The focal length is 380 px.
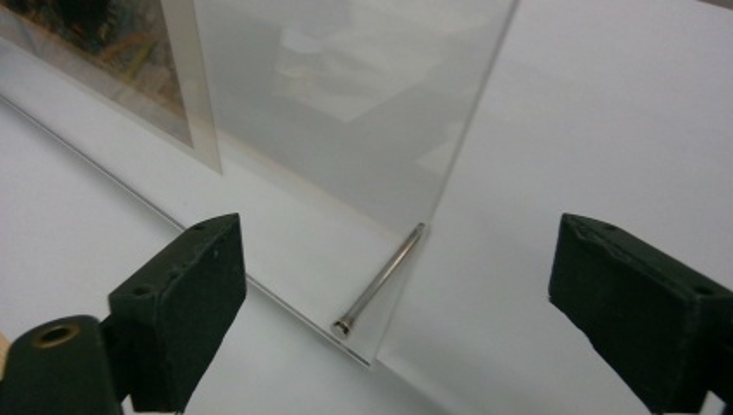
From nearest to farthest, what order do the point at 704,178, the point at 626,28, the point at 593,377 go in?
the point at 593,377, the point at 704,178, the point at 626,28

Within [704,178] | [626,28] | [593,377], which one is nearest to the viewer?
[593,377]

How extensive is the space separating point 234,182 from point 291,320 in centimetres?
8.1

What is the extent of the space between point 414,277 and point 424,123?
0.330 feet

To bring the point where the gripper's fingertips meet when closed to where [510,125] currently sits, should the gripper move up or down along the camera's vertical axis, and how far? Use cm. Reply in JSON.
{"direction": "up", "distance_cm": 5.6}

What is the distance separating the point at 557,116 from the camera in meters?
0.230

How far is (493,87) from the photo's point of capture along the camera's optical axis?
0.245 metres

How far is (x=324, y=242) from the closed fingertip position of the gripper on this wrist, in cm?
7.2

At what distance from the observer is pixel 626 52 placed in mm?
275

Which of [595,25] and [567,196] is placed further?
[595,25]

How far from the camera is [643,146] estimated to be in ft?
0.714

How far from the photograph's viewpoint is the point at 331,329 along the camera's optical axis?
157 mm

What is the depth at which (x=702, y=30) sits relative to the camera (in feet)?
0.978

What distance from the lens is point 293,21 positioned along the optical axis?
28.8 cm

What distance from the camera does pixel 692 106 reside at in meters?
0.242

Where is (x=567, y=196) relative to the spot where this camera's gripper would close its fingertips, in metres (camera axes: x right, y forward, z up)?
(0.097, 0.083, 0.012)

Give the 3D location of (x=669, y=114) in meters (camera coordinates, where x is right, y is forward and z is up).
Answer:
(0.192, 0.235, 0.058)

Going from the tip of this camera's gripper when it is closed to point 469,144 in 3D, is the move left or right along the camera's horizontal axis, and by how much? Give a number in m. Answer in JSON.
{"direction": "right", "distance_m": 0.050}

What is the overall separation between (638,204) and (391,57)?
17.5 cm

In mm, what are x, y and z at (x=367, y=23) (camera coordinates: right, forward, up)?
(1, 289, 142)

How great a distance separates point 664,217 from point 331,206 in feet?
0.554

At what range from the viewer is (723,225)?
18.6cm

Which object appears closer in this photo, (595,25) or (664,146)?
(664,146)

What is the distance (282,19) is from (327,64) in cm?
6.8

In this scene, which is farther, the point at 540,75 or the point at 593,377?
the point at 540,75

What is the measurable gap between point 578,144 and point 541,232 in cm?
6.8

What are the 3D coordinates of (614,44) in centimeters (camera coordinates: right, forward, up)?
(18.8, 28.2, 12.3)
